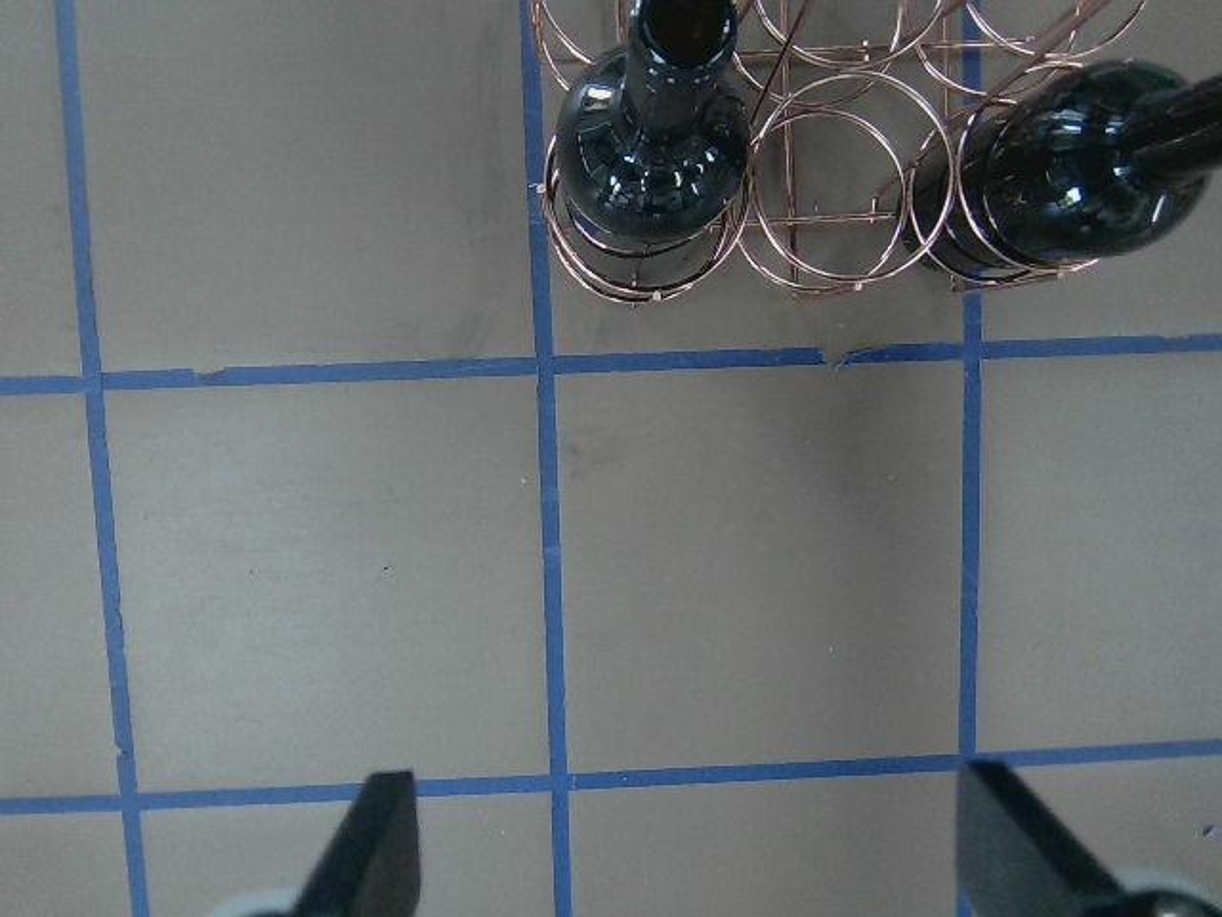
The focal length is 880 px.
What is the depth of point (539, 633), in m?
0.499
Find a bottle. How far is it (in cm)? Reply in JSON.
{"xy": [652, 125], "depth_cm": 27.6}
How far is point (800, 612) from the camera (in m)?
0.503
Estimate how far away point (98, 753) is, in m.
0.499
